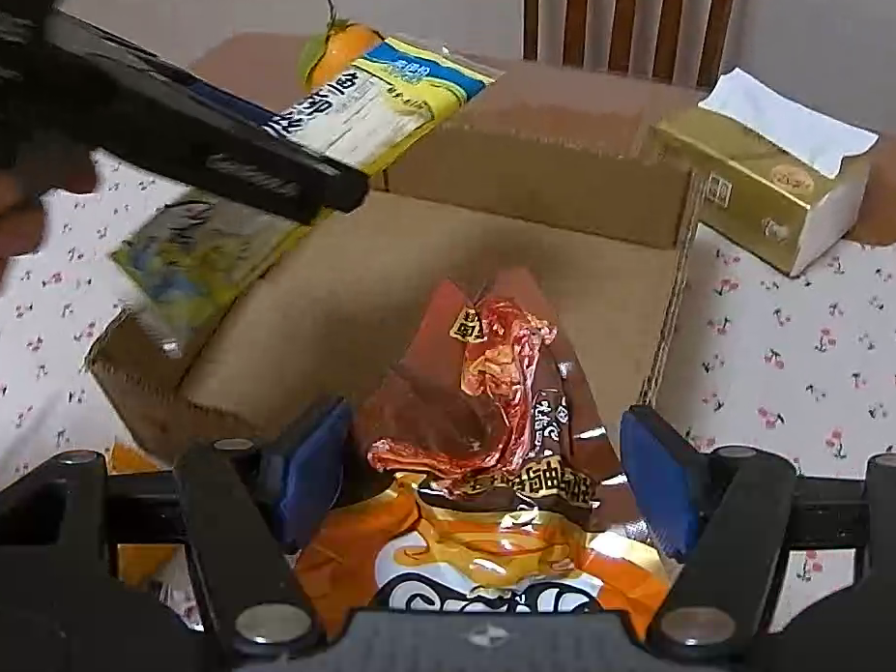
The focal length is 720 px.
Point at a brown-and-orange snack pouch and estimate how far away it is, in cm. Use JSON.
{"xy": [509, 508], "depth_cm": 12.3}
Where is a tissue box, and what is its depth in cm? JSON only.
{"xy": [766, 202], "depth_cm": 43.4}
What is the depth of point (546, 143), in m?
0.44
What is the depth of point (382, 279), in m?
0.44
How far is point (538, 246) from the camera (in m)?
0.46
